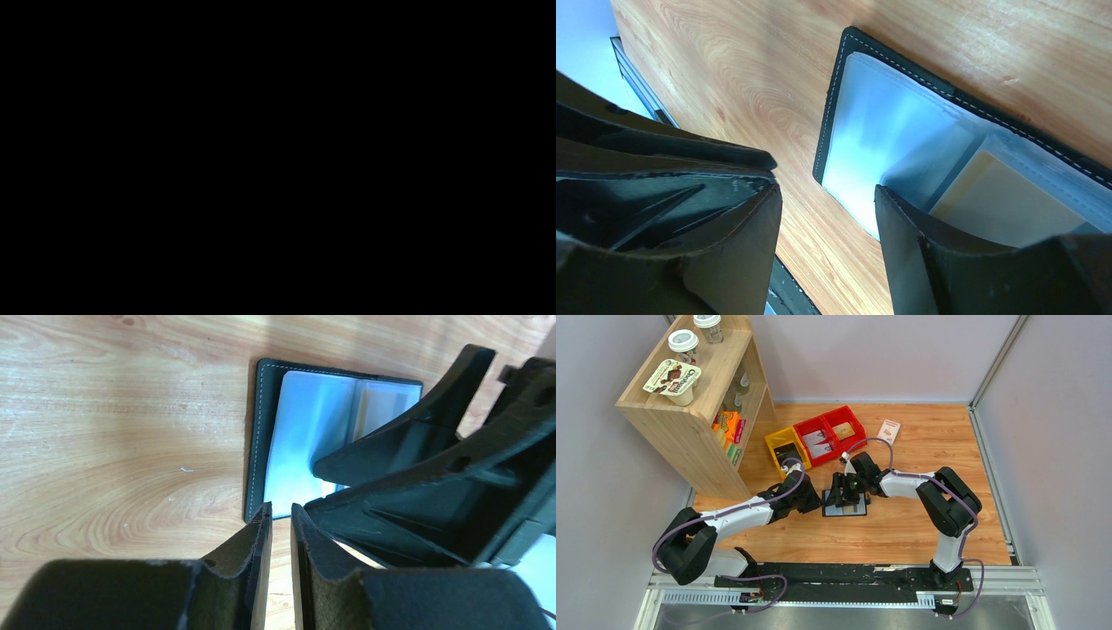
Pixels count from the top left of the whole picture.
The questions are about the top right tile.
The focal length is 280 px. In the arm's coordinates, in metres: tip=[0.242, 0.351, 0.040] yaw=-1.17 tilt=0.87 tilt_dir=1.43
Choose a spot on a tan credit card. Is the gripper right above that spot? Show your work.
Tan credit card: pixel (1015, 203)
Going straight down, the gripper lands at: (847, 175)
Error right in the picture ~ 0.083 m
Error up in the picture ~ 0.026 m (as if seen from straight overhead; perspective puts the point's pixel below the landing spot)
Picture right, in the arm's axes = (cos(yaw), sin(yaw)) = (cos(-1.17), sin(-1.17)) = (0.390, -0.921)
Picture up, in the arm's axes = (-sin(yaw), cos(yaw)) = (0.921, 0.390)
Move = error right * picture right + error up * picture up = 0.083 * (0.390, -0.921) + 0.026 * (0.921, 0.390) = (0.056, -0.066) m
Goal = tip + move = (0.242, 0.351) + (0.056, -0.066) = (0.298, 0.285) m
Distance to move = sqrt(0.056**2 + (-0.066)**2) = 0.087 m
Lined up (within 0.02 m)? 0.087 >= 0.02, so no
